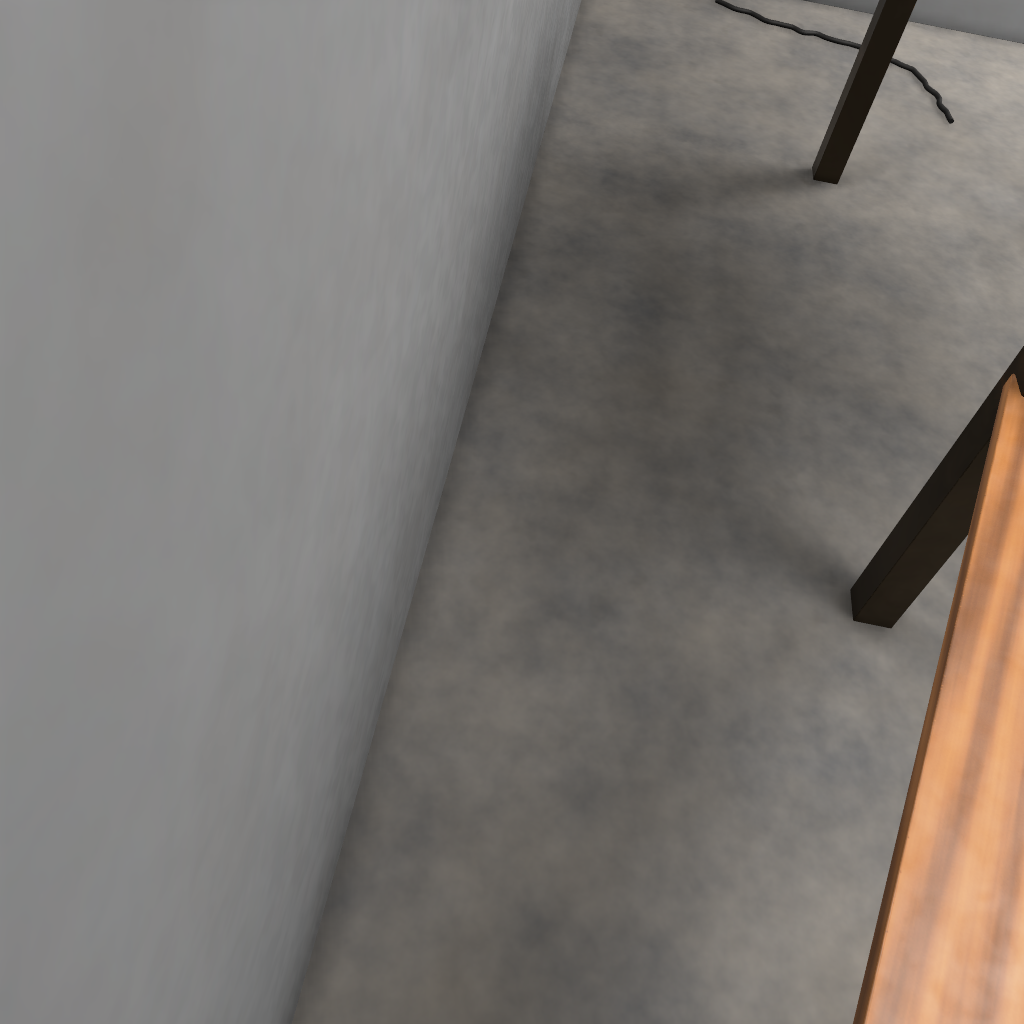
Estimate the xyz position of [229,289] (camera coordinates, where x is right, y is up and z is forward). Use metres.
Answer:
(-0.112, 0.088, 0.366)

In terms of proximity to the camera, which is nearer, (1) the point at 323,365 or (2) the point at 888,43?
(1) the point at 323,365

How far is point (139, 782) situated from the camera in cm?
37.8

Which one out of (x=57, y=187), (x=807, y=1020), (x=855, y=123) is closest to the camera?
(x=57, y=187)

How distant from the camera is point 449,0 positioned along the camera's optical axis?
0.699m

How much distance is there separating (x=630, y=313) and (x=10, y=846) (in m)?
1.655

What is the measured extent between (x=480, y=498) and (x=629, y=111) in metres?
1.353

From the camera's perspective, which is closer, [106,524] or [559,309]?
[106,524]

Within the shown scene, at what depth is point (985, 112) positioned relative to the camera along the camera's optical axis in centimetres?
256.7

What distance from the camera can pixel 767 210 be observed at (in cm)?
211.1

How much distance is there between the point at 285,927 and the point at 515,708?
0.488 meters

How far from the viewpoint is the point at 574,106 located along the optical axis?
2.310 metres

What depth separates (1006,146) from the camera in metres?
2.453

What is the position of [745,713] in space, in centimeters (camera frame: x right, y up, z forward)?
(32.4, -27.9, 128.1)

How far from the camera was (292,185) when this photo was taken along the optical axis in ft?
1.371

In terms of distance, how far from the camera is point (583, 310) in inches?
70.90

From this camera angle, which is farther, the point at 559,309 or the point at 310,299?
the point at 559,309

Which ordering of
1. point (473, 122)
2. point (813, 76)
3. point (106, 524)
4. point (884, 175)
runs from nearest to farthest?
point (106, 524), point (473, 122), point (884, 175), point (813, 76)

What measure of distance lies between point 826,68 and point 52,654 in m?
2.872

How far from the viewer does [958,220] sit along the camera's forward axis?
2.184 m

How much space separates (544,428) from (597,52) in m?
1.456

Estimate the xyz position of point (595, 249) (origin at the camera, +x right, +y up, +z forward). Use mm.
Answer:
(175, 549, 1934)

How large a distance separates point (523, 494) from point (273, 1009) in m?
0.838
